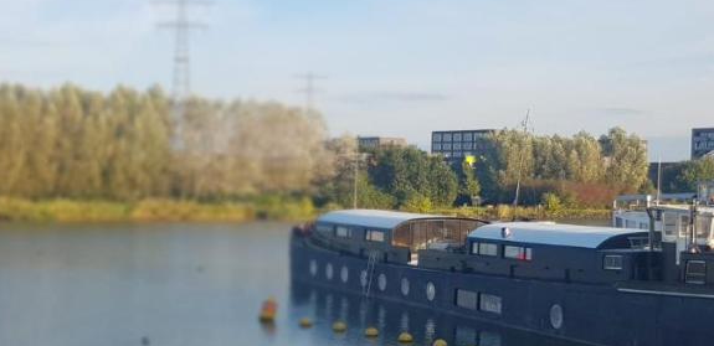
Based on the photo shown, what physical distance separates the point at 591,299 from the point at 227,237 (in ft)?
39.2

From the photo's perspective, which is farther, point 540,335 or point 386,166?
point 540,335

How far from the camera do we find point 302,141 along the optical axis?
29.2 feet

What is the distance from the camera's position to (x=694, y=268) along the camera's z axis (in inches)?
731

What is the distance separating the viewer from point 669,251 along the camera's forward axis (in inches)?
756

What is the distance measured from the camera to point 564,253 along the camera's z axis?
70.5 ft

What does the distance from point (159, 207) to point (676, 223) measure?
1405cm

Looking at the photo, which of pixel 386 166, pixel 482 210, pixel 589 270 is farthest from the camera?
pixel 589 270

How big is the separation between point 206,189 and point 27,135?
4.81 ft

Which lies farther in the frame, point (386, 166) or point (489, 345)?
point (489, 345)

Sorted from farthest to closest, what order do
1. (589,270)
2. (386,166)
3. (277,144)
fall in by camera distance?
(589,270), (386,166), (277,144)

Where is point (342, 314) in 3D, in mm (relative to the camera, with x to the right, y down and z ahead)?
(-350, 3476, 24676)

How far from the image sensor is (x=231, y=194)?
8484 mm

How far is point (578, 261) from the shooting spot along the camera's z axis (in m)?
21.1

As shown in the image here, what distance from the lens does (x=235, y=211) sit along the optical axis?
28.3 feet

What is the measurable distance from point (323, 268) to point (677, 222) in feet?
39.3

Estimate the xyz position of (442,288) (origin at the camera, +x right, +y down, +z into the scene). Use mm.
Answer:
(2122, 2848, 24663)

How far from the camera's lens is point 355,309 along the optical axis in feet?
86.1

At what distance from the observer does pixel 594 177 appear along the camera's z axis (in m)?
16.6

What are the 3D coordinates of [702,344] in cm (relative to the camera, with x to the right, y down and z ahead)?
(641, 317, 1809)

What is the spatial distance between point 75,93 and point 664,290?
13416mm

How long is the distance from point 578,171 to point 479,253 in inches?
324
